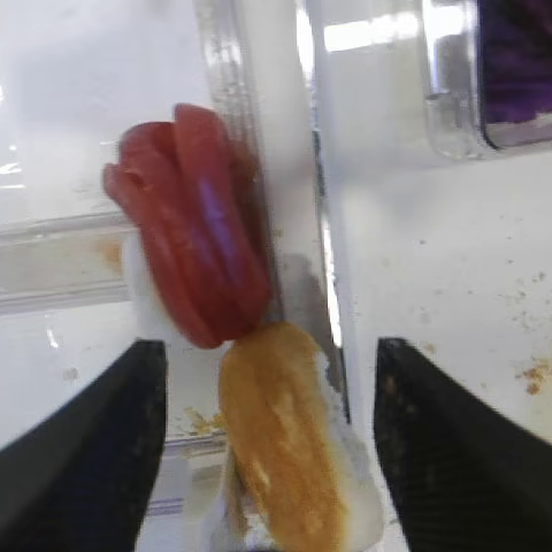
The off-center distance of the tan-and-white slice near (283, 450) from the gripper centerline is 5 millimetres to the right.
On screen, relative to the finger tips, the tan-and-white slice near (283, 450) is lower.
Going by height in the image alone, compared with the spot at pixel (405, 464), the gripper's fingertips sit higher.
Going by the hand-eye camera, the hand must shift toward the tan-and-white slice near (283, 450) down.
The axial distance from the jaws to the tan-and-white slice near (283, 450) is 52 millimetres.
